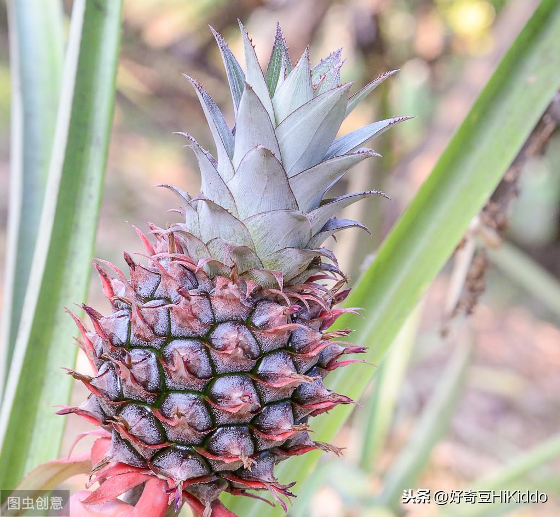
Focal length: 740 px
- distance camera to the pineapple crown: 273 mm
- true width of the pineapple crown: 90 mm
